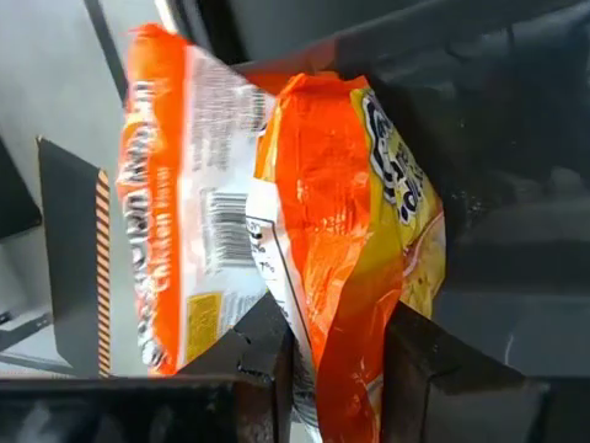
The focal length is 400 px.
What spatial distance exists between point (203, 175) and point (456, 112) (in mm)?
117

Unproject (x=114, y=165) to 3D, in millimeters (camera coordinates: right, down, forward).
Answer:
(-753, -234, 1649)

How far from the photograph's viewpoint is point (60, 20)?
152.7 cm

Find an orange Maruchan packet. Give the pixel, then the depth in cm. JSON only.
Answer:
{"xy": [310, 185], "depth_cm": 7.6}

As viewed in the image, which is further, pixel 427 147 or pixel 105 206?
pixel 105 206

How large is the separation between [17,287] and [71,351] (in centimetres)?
55.4

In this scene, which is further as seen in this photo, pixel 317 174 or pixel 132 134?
pixel 132 134

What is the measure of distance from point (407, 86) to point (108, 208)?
179.3 cm

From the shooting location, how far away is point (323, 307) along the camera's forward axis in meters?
0.070

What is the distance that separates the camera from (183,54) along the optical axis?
125 millimetres

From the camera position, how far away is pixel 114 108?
1539mm

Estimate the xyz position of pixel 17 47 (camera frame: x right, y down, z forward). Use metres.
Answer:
(-1.210, -0.760, 1.708)

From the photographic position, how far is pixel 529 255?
0.593ft

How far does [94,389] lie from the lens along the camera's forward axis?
34 millimetres

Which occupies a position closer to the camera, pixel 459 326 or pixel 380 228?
pixel 380 228

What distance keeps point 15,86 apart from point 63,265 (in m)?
0.908

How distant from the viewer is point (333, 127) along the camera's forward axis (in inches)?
3.28

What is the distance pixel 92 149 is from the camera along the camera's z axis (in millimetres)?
1687
